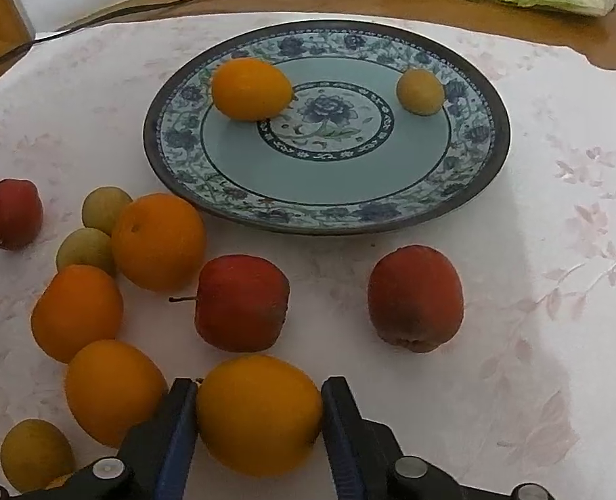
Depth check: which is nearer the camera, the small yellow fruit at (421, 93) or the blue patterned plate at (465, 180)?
blue patterned plate
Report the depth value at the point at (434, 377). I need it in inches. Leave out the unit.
5.0
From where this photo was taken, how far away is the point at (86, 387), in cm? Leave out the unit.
10.3
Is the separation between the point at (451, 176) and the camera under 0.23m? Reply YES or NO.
YES
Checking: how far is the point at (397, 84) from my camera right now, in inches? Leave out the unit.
7.8
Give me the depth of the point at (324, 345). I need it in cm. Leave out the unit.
13.8
